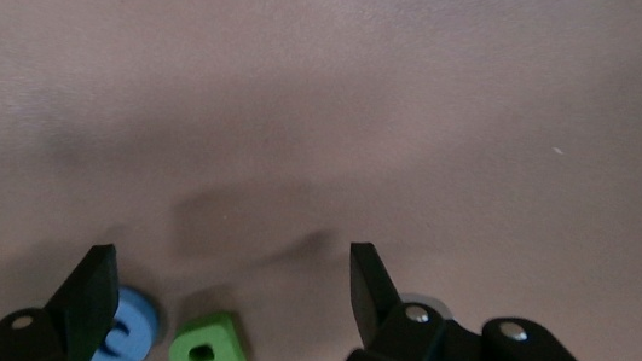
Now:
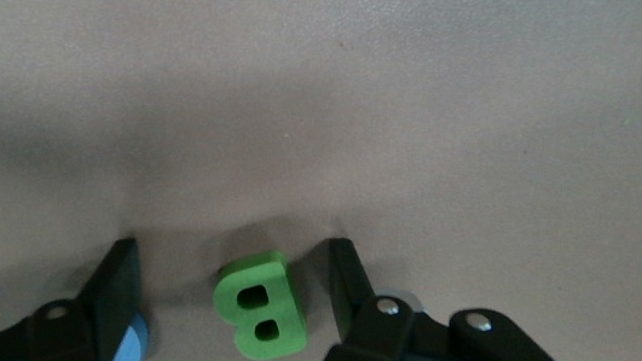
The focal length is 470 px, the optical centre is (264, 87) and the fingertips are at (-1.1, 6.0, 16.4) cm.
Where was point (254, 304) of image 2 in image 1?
[203, 359]
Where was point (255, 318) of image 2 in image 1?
out of view
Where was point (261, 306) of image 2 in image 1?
[209, 360]
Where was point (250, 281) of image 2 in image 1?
[200, 340]
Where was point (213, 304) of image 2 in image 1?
[172, 357]
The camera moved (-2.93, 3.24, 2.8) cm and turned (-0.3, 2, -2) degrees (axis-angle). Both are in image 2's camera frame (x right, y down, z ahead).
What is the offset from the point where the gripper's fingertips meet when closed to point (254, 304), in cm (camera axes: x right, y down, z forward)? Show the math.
Match in image 1: (203, 359)
Lens distortion: small
With the camera's turn undone = (203, 359) rotated by (0.3, -2, 2) degrees = (177, 355)
Shift in x = 177 - 254 = -77 px
Pixels from centre = 177 - 264 = -87 px
Depth = (focal length · move right - pixels from centre · move ahead) / shift = (470 · (-2.93) - (-87) · 2.8) / (-77) = (-1377.1 - (-243.6)) / (-77) = -1133.5 / (-77) = 14.7 cm
Right of the camera = (x - centre x) · depth / focal length = (254 - 264) · 14.7 / 470 = -0.3 cm
Down from the camera = (y - centre y) · depth / focal length = (304 - 87) · 14.7 / 470 = 6.8 cm
From the fingertips = (right, down, depth) - fingertips = (-0.3, 6.8, 14.7) - (-1.1, 6.0, 16.4) = (0.8, 0.8, -1.7) cm
Between the fingers? yes
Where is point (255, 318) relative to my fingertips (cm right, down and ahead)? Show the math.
Match in image 1: out of view, so can't triangulate
Estimated depth ≈ 14.6 cm
Right of the camera = (x - centre x) · depth / focal length = (255 - 264) · 14.6 / 470 = -0.3 cm
Down from the camera = (y - centre y) · depth / focal length = (318 - 87) · 14.6 / 470 = 7.2 cm
From the fingertips = (right, down, depth) - fingertips = (-0.3, 7.2, 14.6) - (-1.1, 6.0, 16.4) = (0.8, 1.2, -1.8) cm
Between the fingers? maybe
